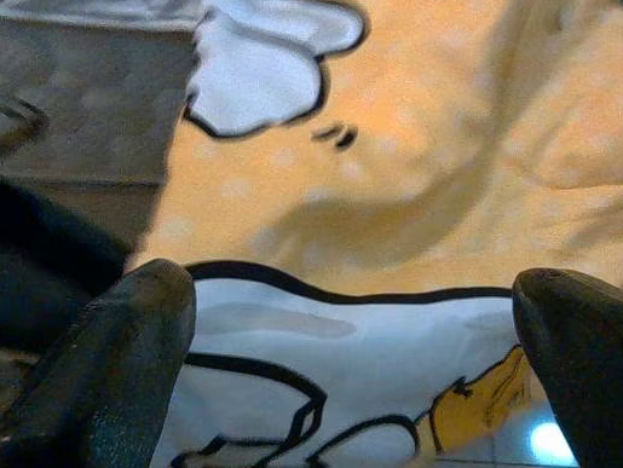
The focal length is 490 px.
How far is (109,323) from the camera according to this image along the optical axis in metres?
0.07

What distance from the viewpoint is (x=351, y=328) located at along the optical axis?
0.20 m

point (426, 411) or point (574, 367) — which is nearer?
point (574, 367)

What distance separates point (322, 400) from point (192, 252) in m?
0.09

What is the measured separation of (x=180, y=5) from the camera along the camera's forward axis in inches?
15.14

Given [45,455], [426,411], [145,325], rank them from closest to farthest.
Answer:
[45,455], [145,325], [426,411]

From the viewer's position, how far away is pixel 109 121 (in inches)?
19.88

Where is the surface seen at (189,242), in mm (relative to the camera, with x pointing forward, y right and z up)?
(175, -43, -3)

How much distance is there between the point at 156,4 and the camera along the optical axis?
387 mm

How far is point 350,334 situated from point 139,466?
5.24 inches

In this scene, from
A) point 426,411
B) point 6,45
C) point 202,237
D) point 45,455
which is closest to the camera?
point 45,455

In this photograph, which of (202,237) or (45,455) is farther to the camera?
(202,237)

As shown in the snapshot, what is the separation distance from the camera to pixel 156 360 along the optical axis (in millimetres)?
82

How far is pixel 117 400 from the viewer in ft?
0.22

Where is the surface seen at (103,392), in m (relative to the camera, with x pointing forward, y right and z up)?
(0.064, -0.027, -0.021)

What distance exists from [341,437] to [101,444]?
19.8cm

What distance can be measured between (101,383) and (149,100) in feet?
1.49

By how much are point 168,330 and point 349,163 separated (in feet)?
0.41

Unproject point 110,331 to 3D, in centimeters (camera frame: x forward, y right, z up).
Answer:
(7.1, -2.9, -1.4)

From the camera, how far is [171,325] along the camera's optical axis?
0.09 meters

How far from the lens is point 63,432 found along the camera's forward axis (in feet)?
0.19

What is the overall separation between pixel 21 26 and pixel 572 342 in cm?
48.6

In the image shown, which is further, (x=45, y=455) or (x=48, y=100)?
(x=48, y=100)
